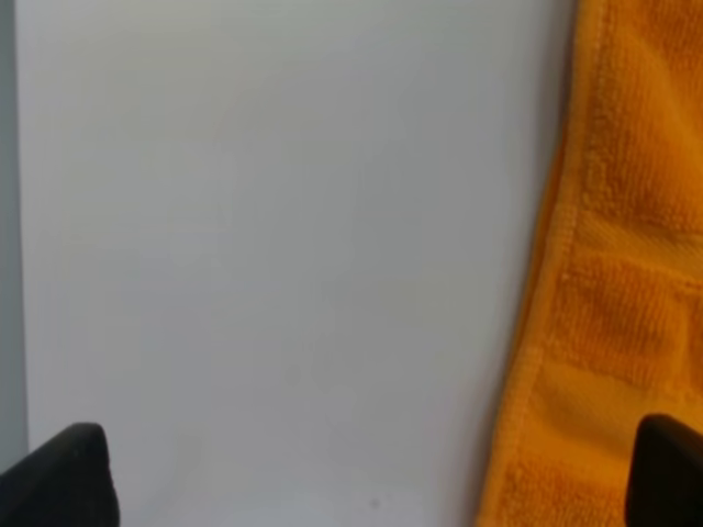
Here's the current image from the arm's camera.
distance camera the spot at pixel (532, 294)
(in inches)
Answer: Approx. 6 in.
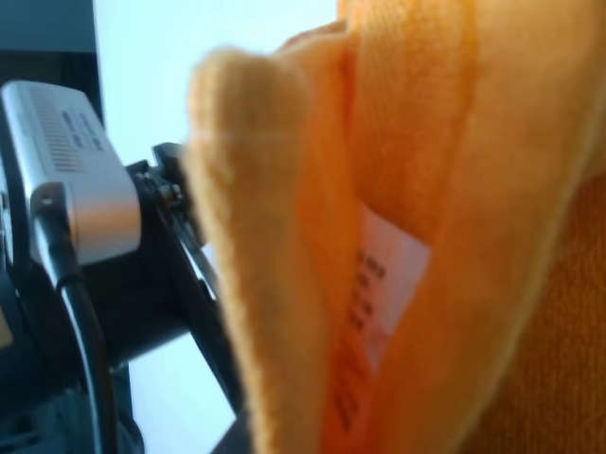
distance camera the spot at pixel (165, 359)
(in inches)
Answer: Approx. 20 in.
